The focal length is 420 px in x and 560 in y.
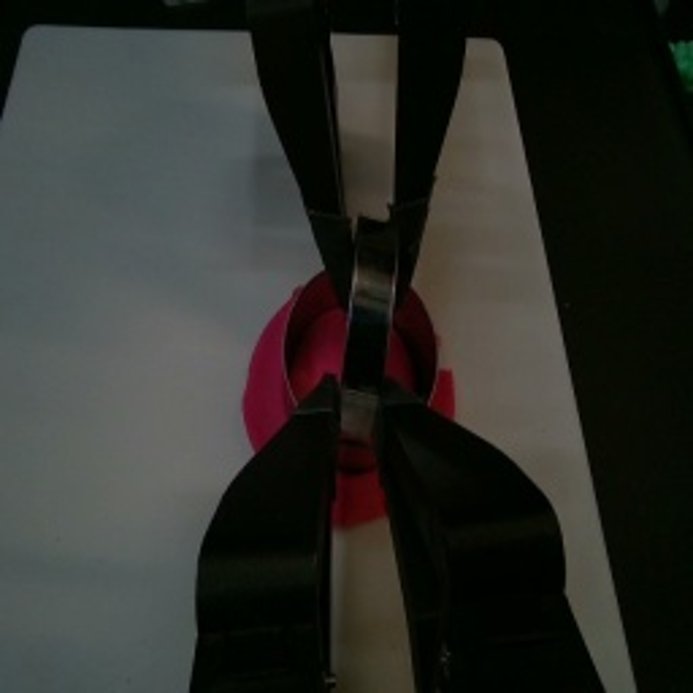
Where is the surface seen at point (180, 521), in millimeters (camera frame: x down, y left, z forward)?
(41, 55, 137)

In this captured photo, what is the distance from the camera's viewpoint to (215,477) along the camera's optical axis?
141 millimetres

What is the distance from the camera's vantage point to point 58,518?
0.434ft

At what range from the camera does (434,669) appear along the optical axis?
0.321 feet

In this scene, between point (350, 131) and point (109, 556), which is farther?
point (350, 131)

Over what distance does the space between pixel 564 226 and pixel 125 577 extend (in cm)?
18.8

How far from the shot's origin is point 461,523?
0.074 metres

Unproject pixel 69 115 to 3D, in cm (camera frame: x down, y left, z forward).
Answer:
(-7.0, 11.0, 16.3)

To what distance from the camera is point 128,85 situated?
16.9 cm

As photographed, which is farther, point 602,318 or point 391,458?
point 602,318

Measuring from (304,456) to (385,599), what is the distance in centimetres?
6.0

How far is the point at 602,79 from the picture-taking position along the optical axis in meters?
0.193

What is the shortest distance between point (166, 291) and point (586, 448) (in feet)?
0.521

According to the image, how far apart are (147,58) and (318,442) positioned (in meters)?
0.147

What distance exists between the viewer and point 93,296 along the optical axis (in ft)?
0.488

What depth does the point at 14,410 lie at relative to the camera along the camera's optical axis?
0.138 meters

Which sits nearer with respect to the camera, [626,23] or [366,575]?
[366,575]
